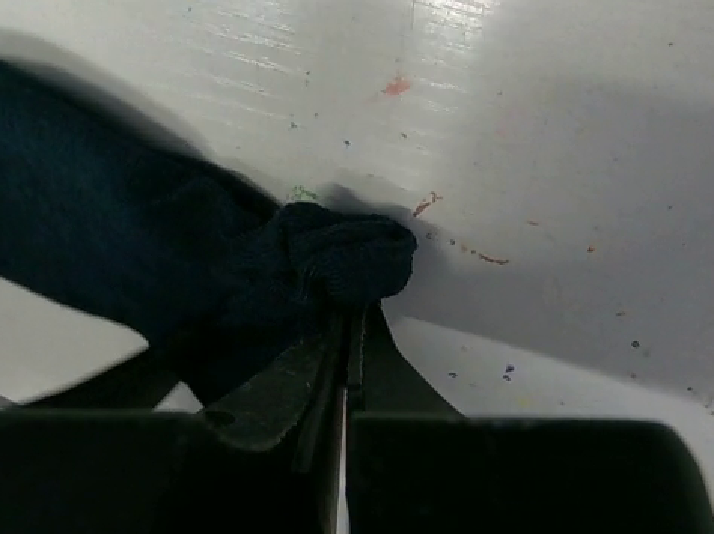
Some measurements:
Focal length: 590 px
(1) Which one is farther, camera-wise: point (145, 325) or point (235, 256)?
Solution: point (145, 325)
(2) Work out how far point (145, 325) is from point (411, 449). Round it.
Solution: 6 in
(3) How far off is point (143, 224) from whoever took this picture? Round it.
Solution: 6 in
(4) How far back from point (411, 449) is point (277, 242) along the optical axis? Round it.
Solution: 4 in
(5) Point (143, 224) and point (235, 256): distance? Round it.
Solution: 1 in
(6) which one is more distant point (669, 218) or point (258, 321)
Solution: point (258, 321)
